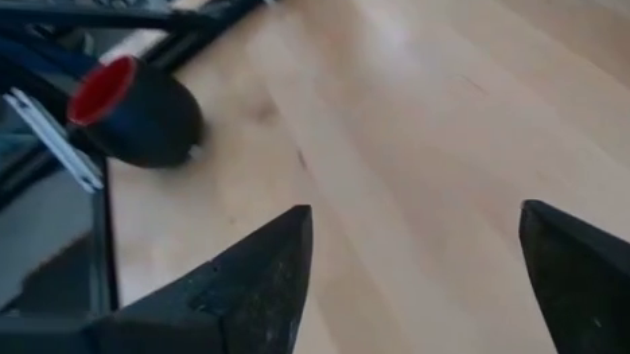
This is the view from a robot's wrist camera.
<question>can u tell if the black mug is left or right of gripper</question>
<answer>Left, no doubt.</answer>
<question>How far forward until the jaws are level with the black mug in cm?</question>
<answer>31.1 cm along the approach axis.</answer>
